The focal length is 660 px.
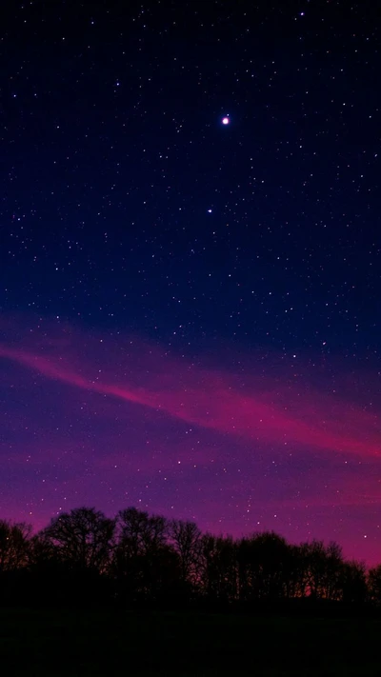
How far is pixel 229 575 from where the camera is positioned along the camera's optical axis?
224ft

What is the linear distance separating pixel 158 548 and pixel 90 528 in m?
7.80

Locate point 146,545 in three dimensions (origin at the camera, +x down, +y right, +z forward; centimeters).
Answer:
(2010, -431, 6431)

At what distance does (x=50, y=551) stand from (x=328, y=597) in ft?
99.1

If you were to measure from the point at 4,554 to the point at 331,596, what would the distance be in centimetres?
3397

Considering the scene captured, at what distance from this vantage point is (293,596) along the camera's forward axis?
67812 mm

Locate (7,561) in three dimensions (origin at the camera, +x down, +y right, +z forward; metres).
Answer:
(21.49, -17.68, 63.75)

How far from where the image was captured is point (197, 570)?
225 ft

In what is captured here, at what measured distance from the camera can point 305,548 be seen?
71.0 m

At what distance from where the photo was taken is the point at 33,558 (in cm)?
5997

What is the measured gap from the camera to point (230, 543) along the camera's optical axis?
7181 cm

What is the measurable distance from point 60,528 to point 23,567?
5462 mm

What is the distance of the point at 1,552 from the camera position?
6456 cm

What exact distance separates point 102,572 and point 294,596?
69.5ft

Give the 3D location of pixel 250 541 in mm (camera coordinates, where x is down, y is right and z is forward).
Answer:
(22016, 6564, 71750)

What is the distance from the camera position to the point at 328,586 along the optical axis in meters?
69.8

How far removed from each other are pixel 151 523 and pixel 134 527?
7.61 feet

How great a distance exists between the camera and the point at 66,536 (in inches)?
2338
